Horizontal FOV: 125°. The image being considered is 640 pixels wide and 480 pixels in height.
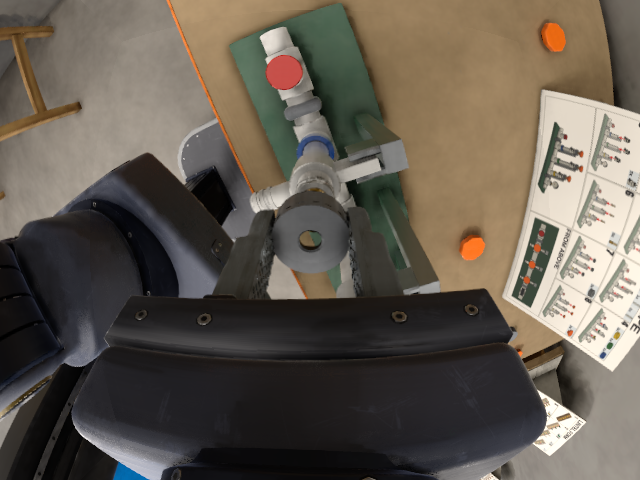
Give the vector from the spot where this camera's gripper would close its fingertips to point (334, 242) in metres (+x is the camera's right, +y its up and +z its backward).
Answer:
(0.012, -0.010, 0.015)

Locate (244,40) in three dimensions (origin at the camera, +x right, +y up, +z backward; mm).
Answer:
(-93, 247, -296)

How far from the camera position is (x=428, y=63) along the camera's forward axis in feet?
1.065

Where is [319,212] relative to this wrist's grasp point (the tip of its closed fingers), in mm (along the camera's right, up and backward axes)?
(5, 4, 24)

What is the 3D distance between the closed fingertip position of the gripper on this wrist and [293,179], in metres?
0.058

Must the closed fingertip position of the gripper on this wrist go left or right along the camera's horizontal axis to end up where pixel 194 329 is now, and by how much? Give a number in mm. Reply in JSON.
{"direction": "left", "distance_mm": 27}

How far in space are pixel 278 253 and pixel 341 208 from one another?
0.133 feet

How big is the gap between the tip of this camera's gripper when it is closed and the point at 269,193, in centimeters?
6.8

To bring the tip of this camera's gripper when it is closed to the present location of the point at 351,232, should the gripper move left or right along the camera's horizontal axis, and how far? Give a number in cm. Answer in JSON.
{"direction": "right", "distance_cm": 1.9}

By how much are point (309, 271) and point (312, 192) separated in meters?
0.042

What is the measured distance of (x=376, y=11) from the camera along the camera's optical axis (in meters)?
0.291

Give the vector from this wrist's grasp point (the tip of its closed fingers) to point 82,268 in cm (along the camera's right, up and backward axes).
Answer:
(-18.0, -3.1, -1.2)

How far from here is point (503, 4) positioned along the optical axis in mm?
264

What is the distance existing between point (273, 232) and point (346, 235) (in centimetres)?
3.7

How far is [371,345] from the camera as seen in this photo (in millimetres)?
63

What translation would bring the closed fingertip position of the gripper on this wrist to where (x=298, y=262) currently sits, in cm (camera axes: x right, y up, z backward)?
(-0.7, -2.1, 0.9)

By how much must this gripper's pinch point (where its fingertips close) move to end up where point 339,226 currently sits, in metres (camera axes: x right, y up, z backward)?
(0.014, -0.002, 0.020)

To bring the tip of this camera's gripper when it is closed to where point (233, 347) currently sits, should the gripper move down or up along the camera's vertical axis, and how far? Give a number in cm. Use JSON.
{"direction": "down", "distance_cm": 3.4}

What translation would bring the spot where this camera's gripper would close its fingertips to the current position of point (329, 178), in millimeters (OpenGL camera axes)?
(12, 35, -41)

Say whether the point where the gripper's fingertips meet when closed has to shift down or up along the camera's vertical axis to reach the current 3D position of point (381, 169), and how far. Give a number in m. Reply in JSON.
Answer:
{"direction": "up", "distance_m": 0.044}
